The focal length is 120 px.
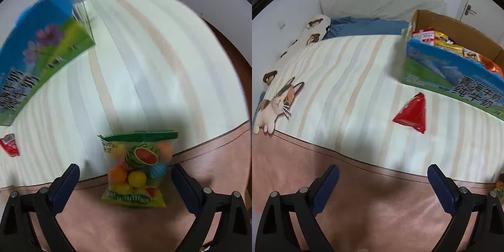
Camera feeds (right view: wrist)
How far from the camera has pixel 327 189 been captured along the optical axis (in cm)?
7.7

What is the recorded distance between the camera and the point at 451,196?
0.057m

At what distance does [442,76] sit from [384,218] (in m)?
0.268

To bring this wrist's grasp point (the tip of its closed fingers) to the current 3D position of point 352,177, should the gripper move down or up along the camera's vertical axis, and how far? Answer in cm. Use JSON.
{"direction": "down", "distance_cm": 4.0}

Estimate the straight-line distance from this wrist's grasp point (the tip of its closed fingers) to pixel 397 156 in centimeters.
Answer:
5.9

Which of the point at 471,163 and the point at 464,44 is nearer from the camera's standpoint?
the point at 471,163

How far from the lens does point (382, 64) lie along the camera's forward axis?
0.242 m

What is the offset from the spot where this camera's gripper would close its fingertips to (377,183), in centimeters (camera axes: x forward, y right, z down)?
(4.3, -0.6, 5.0)

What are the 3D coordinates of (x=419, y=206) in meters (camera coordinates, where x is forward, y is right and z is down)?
(0.160, 0.068, 0.136)

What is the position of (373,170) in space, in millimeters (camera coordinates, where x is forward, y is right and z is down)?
(177, -7, 69)

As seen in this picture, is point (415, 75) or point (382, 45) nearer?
point (415, 75)

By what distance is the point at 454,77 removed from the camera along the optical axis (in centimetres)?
17.3

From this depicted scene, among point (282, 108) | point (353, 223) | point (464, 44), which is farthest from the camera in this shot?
point (464, 44)

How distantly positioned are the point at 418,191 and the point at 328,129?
0.599 feet

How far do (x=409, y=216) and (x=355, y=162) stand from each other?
13.3 cm

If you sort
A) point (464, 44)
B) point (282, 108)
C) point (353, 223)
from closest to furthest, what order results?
1. point (353, 223)
2. point (282, 108)
3. point (464, 44)

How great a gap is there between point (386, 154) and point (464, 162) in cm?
15.1

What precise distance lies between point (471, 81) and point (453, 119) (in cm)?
8.4

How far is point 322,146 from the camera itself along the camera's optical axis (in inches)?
7.05

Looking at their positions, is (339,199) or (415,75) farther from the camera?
(415,75)

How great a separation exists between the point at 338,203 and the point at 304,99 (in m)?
0.203

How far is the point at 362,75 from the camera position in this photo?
0.757ft

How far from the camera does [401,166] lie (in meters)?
0.179

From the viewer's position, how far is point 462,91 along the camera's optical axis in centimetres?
19.2

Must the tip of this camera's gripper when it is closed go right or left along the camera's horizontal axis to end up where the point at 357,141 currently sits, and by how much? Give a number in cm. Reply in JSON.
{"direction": "left", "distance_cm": 3.8}

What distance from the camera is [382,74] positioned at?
0.231 metres

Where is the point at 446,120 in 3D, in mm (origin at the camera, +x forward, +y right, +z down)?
(195, 126, -11)
